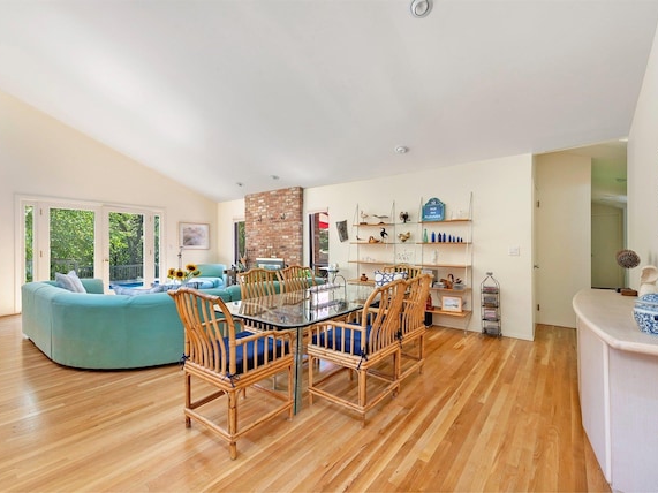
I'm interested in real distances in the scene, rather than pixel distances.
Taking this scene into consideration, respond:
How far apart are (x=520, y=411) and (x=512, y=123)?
2.90 metres

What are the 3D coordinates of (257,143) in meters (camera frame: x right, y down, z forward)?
(-1.14, -1.65, 4.88)

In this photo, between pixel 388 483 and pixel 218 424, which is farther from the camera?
pixel 218 424

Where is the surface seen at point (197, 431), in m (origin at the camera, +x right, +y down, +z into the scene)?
(-0.87, 1.22, 2.02)

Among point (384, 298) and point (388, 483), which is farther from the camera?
point (384, 298)

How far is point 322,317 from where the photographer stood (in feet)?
7.47

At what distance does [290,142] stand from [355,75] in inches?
68.9

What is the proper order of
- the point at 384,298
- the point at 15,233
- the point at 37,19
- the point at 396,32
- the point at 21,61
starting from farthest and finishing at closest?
1. the point at 15,233
2. the point at 21,61
3. the point at 37,19
4. the point at 396,32
5. the point at 384,298

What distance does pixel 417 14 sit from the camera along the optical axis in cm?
233

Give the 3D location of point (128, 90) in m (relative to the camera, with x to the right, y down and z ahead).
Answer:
(-2.74, -2.14, 4.21)

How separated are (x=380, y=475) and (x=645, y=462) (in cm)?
122

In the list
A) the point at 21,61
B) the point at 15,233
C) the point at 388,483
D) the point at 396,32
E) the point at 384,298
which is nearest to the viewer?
the point at 388,483

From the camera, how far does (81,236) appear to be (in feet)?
20.3

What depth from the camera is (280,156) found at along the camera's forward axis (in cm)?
515

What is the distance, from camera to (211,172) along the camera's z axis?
6431 millimetres

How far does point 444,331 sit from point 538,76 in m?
3.21

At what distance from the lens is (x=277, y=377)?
9.22 feet

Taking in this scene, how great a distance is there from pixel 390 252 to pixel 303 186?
2328 mm

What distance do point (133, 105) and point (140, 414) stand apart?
4.35 m

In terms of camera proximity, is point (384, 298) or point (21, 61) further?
point (21, 61)

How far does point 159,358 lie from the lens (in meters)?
3.02

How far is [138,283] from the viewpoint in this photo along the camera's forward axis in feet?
22.7

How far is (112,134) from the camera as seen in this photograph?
570 cm
